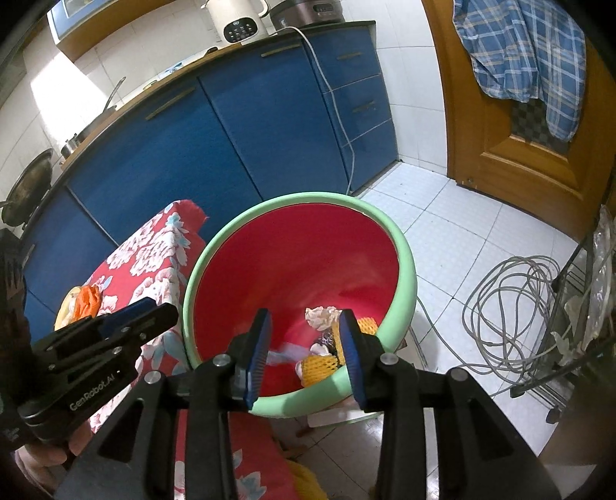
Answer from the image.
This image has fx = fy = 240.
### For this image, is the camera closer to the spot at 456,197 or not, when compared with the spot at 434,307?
no

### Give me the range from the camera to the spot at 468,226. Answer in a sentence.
The spot at 468,226 sits 76.5 cm from the camera.

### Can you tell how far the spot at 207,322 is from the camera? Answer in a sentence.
The range from the camera to the spot at 207,322 is 25.8 cm.

